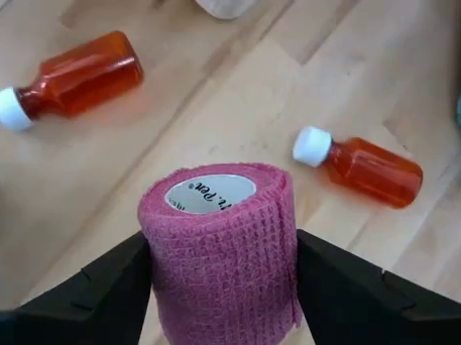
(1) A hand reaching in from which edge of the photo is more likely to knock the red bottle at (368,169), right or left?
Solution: Right.
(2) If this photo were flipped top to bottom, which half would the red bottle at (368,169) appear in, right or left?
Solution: Right.
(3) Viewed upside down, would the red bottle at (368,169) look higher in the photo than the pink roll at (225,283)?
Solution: No.
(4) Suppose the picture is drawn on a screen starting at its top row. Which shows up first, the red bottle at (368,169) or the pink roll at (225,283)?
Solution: The red bottle.
